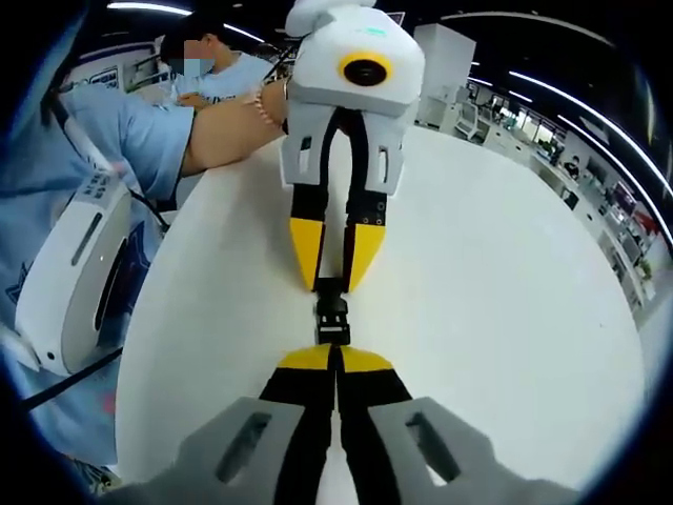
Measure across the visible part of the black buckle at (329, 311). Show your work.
True span ≈ 2.2 cm
Edges: (315, 311), (347, 311)
Apparent span = 347 - 315 = 32 px
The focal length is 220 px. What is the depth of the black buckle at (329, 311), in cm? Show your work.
Depth = focal length · true span / apparent span = 220 · 2.2 / 32 = 15.1 cm
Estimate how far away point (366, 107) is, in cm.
11.7
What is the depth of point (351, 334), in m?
0.146
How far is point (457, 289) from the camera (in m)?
0.182
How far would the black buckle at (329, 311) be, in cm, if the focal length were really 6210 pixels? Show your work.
Depth = focal length · true span / apparent span = 6210 · 2.2 / 32 = 426.9 cm
